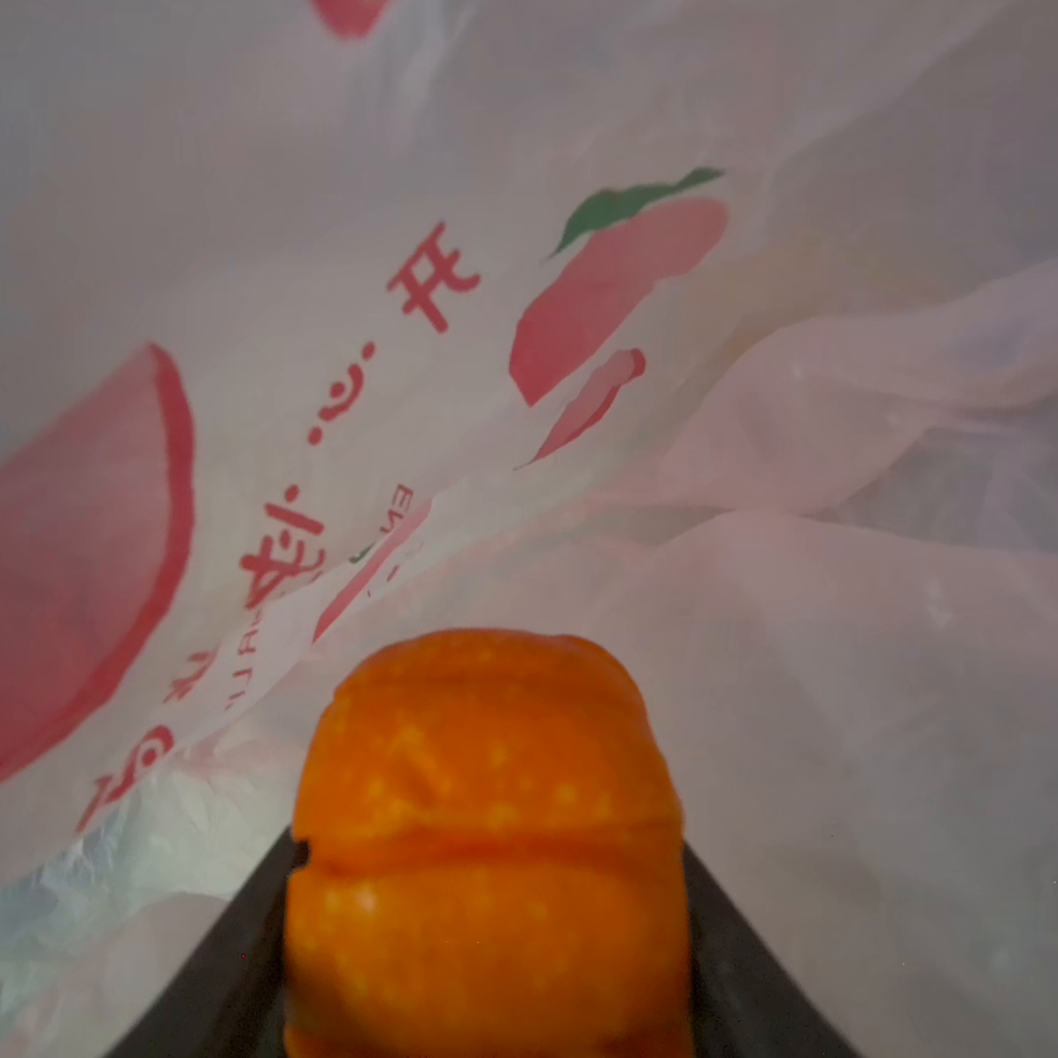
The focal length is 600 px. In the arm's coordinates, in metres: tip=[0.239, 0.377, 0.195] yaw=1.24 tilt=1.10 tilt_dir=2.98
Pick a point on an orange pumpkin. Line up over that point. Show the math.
Orange pumpkin: at (485, 897)
Where the gripper would land: (465, 849)
Gap right in the picture ≈ 0.011 m
Gap up in the picture ≈ -0.008 m
Picture right, in the arm's axes = (cos(yaw), sin(yaw)) = (cos(1.24), sin(1.24)) = (0.325, 0.946)
Picture up, in the arm's axes = (-sin(yaw), cos(yaw)) = (-0.946, 0.325)
Move = gap right × picture right + gap up × picture up = 0.011 × (0.325, 0.946) + (-0.008) × (-0.946, 0.325) = (0.011, 0.008) m
New position = tip + move = (0.239, 0.377) + (0.011, 0.008) = (0.250, 0.385) m
Distance to move = √(0.011² + 0.008²) = 0.014 m
Lined up before the move (within 0.02 m)? 0.014 < 0.02, so yes
